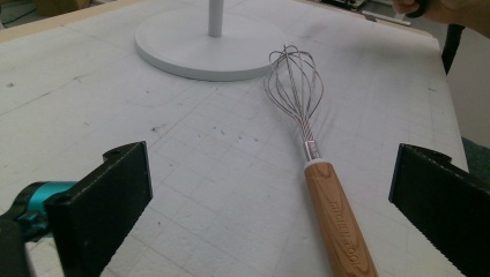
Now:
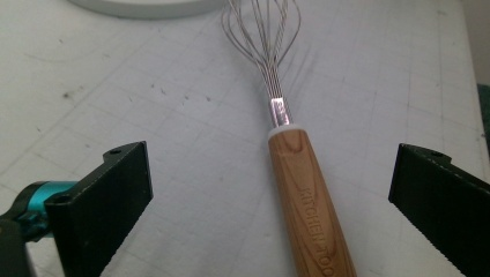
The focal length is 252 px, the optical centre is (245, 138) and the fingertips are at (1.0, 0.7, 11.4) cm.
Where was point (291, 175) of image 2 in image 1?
[324, 192]
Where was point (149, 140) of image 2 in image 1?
[214, 164]
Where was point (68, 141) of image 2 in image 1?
[157, 160]
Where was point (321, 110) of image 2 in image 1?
[341, 153]
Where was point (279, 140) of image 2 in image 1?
[313, 168]
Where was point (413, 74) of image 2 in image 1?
[411, 133]
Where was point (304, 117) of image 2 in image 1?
[328, 157]
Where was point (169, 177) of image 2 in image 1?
[231, 191]
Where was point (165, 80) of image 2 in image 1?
[224, 124]
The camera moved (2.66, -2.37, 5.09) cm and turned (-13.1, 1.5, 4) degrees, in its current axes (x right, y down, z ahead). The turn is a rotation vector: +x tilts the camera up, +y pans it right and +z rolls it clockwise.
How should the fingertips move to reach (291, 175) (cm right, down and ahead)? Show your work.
Same point in image 1: (324, 192)
Lens distortion: small
Corrected for the turn = (324, 192) rotated by (13.1, -1.5, -4) degrees = (317, 128)
Disparity in y = 128 − 175 = -47 px
Pixels from centre = 128 − 138 = -10 px
Depth = (focal length × move down − pixels from centre × move ahead) ÷ disparity = (252 × (-2.37) − (-10) × 5.09) ÷ (-47) = (-597.24 − (-50.9)) ÷ (-47) = -546.34 ÷ (-47) = 11.6 cm
Right of the camera = (x − centre x) × depth ÷ focal length = (291 − 245) × 11.6 ÷ 252 = 2.1 cm
Down from the camera = (y − centre y) × depth ÷ focal length = (175 − 138) × 11.6 ÷ 252 = 1.7 cm
Offset = (right, down, depth) − fingertips = (2.1, 1.7, 11.6) − (1.0, 0.7, 11.4) = (1.1, 1.0, 0.2) cm
Between the fingers? yes
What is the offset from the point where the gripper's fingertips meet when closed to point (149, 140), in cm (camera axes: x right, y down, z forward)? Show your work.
Same point in image 1: (214, 164)
Lens distortion: small
Corrected for the turn = (214, 164) rotated by (13.1, -1.5, -4) degrees = (207, 109)
Disparity in x = 207 − 149 = 58 px
Pixels from centre = 207 − 245 = -38 px
Depth = (focal length × move right − pixels from centre × move ahead) ÷ disparity = (252 × 2.66 − (-38) × 5.09) ÷ 58 = (670.32 − (-193.42)) ÷ 58 = 863.74 ÷ 58 = 14.9 cm
Right of the camera = (x − centre x) × depth ÷ focal length = (149 − 245) × 14.9 ÷ 252 = -5.7 cm
Down from the camera = (y − centre y) × depth ÷ focal length = (140 − 138) × 14.9 ÷ 252 = 0.1 cm
Offset = (right, down, depth) − fingertips = (-5.7, 0.1, 14.9) − (1.0, 0.7, 11.4) = (-6.7, -0.6, 3.5) cm
Between the fingers? no
